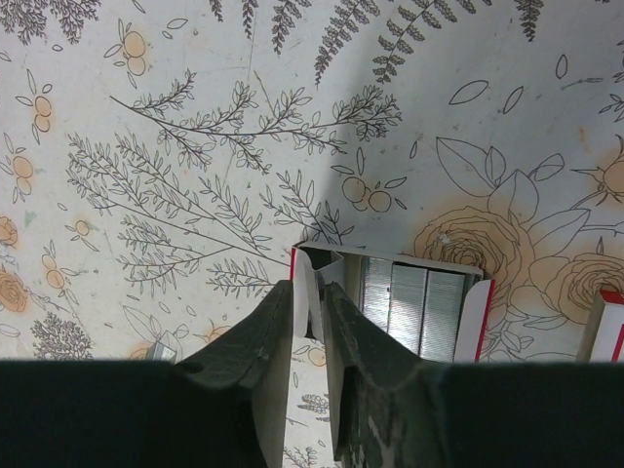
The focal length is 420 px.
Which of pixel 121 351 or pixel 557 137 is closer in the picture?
pixel 557 137

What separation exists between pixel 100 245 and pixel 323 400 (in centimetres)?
13.1

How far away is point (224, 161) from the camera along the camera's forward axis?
0.556ft

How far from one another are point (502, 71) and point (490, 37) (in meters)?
0.011

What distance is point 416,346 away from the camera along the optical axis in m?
0.161

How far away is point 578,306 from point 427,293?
0.164ft

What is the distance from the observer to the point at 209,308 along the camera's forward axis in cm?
19.7

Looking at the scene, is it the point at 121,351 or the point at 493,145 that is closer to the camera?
the point at 493,145

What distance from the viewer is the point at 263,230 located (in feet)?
0.569

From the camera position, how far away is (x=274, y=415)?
0.082m

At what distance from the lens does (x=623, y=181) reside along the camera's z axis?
0.127 m

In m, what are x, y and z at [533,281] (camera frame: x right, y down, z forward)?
(0.076, 0.016, 0.144)

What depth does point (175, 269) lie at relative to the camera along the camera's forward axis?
0.196m

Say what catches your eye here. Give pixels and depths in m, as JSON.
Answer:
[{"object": "open white-and-red box", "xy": [476, 310], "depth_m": 0.148}]

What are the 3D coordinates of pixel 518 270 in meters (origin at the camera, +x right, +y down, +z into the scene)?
(0.071, 0.013, 0.145)

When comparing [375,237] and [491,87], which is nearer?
[491,87]

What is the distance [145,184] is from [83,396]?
168mm

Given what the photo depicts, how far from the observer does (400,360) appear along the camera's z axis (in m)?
0.078
